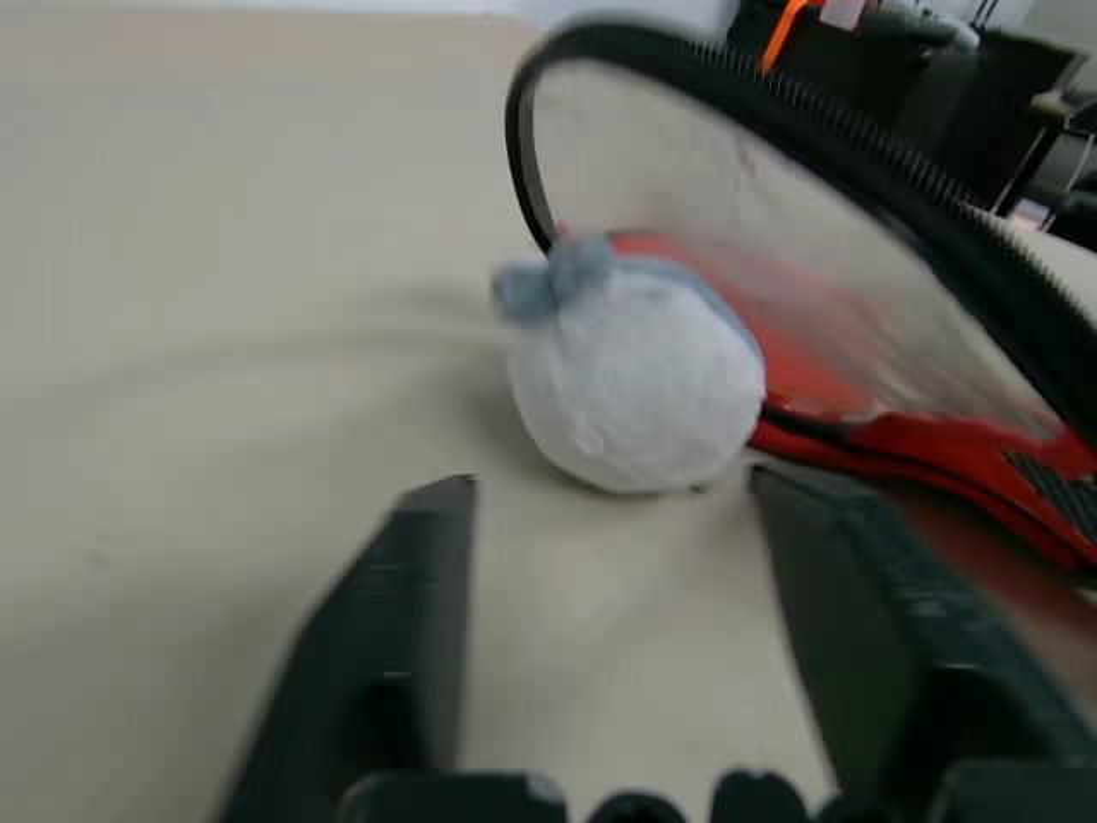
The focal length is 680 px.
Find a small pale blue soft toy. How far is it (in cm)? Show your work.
Location: (638, 376)
Edges: (611, 245), (660, 490)
Size in pixels = sqrt((660 - 611)^2 + (490 - 245)^2) = 250 px
Actual size ≈ 7.0 cm
Distance = focal length * actual size / size in pixels = 680 * 7.0 / 250 = 19.0 cm
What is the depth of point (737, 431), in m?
0.188
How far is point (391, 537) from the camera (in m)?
0.076
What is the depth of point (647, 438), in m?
0.182
